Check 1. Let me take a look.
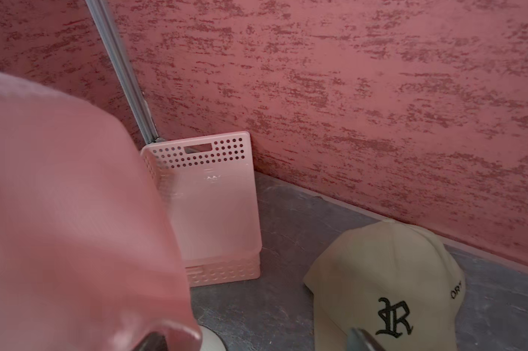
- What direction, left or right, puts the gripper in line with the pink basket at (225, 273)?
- left
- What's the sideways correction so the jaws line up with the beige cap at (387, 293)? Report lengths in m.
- right 0.158 m
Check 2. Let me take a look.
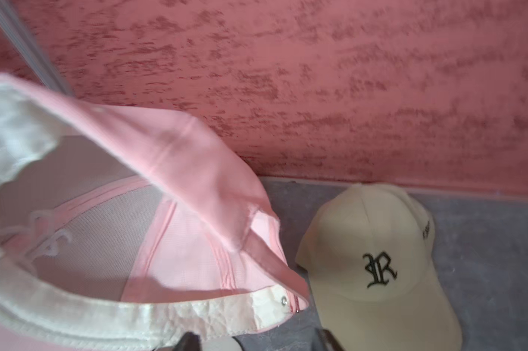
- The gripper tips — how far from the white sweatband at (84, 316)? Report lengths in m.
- roughly 0.134 m
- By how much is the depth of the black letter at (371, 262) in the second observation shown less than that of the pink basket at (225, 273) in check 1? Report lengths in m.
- 0.068 m
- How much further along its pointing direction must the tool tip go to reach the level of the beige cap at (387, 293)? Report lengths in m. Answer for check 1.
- roughly 0.160 m
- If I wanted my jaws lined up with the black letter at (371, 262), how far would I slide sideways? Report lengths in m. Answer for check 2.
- right 0.152 m
